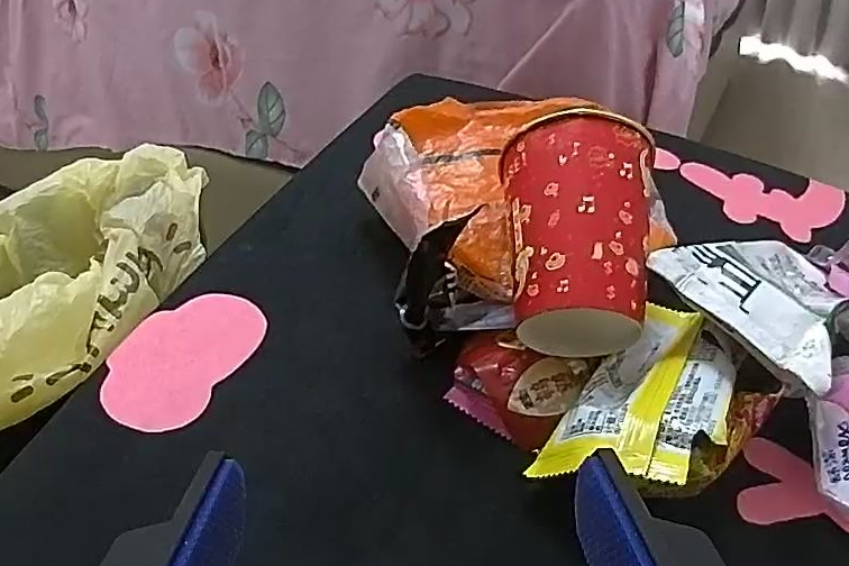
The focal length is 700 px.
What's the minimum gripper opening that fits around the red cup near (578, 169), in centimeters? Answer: Just about 5 cm.
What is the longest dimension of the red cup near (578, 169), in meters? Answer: I'd guess 0.10 m.
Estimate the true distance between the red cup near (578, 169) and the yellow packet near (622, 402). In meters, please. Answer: 0.09 m or so.
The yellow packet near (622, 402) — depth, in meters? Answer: That's 0.24 m.
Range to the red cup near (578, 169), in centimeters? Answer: It's roughly 26 cm from the lens.
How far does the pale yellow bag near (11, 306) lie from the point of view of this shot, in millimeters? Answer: The depth is 299 mm.
